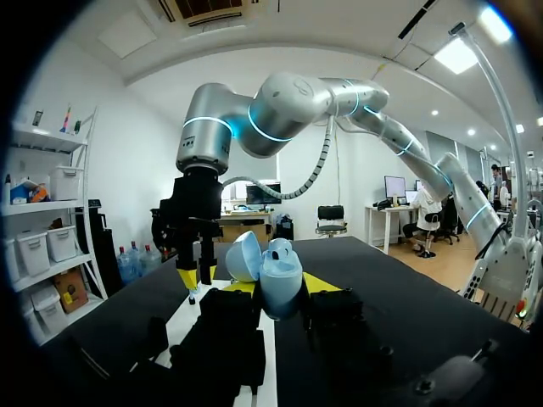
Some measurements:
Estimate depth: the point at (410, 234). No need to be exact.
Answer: 2.1 m
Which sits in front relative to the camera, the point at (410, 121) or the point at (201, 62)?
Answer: the point at (201, 62)
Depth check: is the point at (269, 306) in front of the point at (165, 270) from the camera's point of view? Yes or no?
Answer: yes
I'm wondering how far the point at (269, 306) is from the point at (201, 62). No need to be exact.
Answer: 2.3 m
